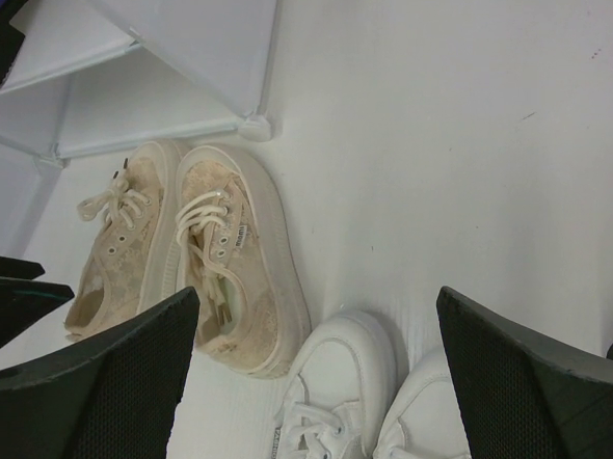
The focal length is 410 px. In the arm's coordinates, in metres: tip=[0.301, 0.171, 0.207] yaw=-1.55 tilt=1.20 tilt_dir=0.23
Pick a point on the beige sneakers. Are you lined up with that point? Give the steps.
Beige sneakers: pixel (188, 259)
Going straight down, the gripper lands at: (442, 327)
Offset right in the picture ≈ -0.190 m
Offset up in the picture ≈ 0.061 m
Picture right, in the arm's axes = (cos(yaw), sin(yaw)) = (cos(-1.55), sin(-1.55)) = (0.021, -1.000)
Picture up, in the arm's axes = (-sin(yaw), cos(yaw)) = (1.000, 0.021)
Move = offset right * picture right + offset up * picture up = -0.190 * (0.021, -1.000) + 0.061 * (1.000, 0.021) = (0.057, 0.191) m
Target = tip + move = (0.301, 0.171) + (0.057, 0.191) = (0.358, 0.362) m
Length of the move = sqrt(0.057^2 + 0.191^2) = 0.199 m
Lined up (within 0.02 m)? 0.199 >= 0.02, so no
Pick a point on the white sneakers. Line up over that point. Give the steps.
White sneakers: pixel (344, 425)
Going straight down, the gripper lands at: (442, 327)
Offset right in the picture ≈ -0.059 m
Offset up in the picture ≈ -0.067 m
Picture right, in the arm's axes = (cos(yaw), sin(yaw)) = (cos(-1.55), sin(-1.55)) = (0.021, -1.000)
Picture up, in the arm's axes = (-sin(yaw), cos(yaw)) = (1.000, 0.021)
Move = offset right * picture right + offset up * picture up = -0.059 * (0.021, -1.000) + (-0.067) * (1.000, 0.021) = (-0.068, 0.058) m
Target = tip + move = (0.301, 0.171) + (-0.068, 0.058) = (0.233, 0.229) m
Length of the move = sqrt((-0.068)^2 + 0.058^2) = 0.089 m
Lined up to begin with (within 0.02 m)? 0.089 >= 0.02, so no
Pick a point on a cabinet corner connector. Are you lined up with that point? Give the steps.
Cabinet corner connector: pixel (256, 127)
Going straight down, the gripper lands at: (442, 327)
Offset right in the picture ≈ -0.166 m
Offset up in the picture ≈ 0.210 m
Picture right, in the arm's axes = (cos(yaw), sin(yaw)) = (cos(-1.55), sin(-1.55)) = (0.021, -1.000)
Picture up, in the arm's axes = (-sin(yaw), cos(yaw)) = (1.000, 0.021)
Move = offset right * picture right + offset up * picture up = -0.166 * (0.021, -1.000) + 0.210 * (1.000, 0.021) = (0.207, 0.170) m
Target = tip + move = (0.301, 0.171) + (0.207, 0.170) = (0.508, 0.341) m
Length of the move = sqrt(0.207^2 + 0.170^2) = 0.268 m
Lined up (within 0.02 m)? 0.268 >= 0.02, so no
